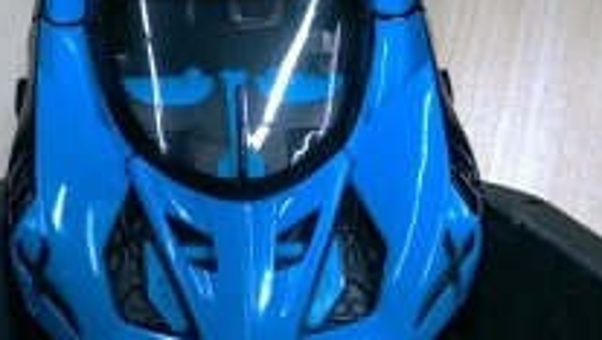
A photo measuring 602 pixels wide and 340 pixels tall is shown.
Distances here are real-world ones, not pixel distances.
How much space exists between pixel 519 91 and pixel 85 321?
3.82 inches

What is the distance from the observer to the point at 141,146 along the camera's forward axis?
0.263 ft

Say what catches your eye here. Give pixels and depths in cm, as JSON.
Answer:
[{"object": "glossy blue toy car", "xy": [242, 164], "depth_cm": 8.2}]

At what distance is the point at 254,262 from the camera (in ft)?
0.282

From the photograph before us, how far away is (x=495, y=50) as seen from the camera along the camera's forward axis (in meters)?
0.139

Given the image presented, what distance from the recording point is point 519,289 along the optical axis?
0.083 m

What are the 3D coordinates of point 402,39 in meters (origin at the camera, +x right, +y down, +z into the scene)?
(0.014, -0.018, 0.092)

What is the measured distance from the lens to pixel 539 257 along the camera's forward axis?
0.079 metres

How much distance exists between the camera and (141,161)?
7.9 centimetres

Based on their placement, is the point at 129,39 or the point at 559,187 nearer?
the point at 129,39

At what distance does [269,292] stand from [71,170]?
1.23 inches

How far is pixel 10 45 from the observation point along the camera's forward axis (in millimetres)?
121

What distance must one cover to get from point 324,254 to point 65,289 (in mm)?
32

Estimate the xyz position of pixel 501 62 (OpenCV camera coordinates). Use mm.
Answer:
(40, -22, 138)

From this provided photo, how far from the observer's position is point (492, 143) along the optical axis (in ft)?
0.421

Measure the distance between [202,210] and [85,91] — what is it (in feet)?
0.077

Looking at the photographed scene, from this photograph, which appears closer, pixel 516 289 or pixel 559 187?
pixel 516 289
